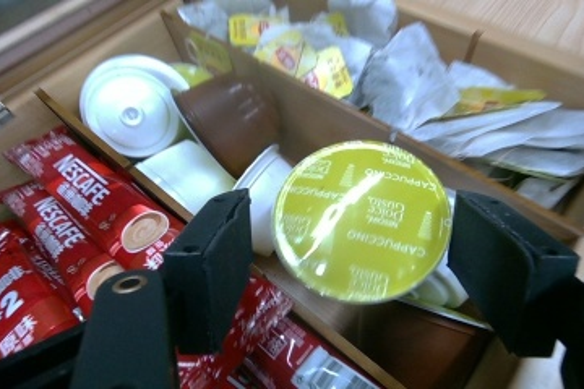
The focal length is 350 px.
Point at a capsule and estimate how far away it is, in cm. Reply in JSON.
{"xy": [362, 221], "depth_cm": 10.3}
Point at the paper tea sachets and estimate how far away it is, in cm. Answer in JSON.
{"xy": [493, 122], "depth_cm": 12.8}
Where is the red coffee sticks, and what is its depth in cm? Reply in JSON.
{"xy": [80, 216], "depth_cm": 12.3}
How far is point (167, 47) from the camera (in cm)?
18.6
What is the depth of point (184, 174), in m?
0.143
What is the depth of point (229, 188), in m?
0.147
